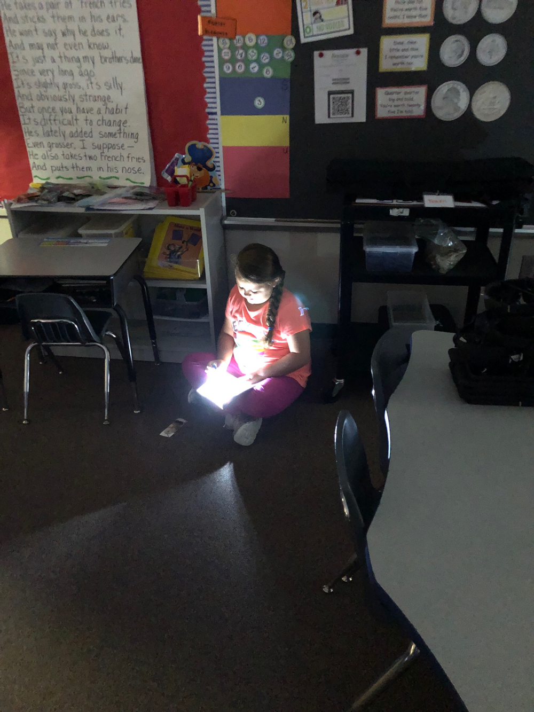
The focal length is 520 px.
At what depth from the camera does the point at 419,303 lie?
8.82 ft

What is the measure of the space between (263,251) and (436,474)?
1297 millimetres

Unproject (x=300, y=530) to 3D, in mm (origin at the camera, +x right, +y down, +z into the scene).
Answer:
(122, 626, 1861)

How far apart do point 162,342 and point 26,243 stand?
33.8 inches

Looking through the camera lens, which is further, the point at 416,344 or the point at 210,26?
the point at 210,26

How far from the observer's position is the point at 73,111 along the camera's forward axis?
8.76 feet

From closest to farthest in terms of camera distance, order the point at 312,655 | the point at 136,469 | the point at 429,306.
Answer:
the point at 312,655 < the point at 136,469 < the point at 429,306

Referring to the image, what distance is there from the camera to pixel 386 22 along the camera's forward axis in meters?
2.20

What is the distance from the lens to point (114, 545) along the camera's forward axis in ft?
6.03

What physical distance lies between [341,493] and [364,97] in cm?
196

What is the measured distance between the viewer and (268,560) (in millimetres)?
1759

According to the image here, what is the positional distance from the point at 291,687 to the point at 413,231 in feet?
6.25

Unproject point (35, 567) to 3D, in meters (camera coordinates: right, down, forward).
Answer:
(-0.79, 0.72, 1.77)

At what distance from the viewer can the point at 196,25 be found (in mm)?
2365

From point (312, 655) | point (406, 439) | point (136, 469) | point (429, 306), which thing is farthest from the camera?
point (429, 306)

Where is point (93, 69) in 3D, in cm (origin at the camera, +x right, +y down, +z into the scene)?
(-85, -141, 255)

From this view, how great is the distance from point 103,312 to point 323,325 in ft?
4.00

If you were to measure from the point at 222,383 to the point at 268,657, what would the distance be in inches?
44.0

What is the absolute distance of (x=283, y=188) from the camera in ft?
8.54

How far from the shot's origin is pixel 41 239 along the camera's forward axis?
256 centimetres

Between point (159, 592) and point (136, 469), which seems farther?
point (136, 469)

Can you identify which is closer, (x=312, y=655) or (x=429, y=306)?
(x=312, y=655)

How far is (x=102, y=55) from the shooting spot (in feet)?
8.24
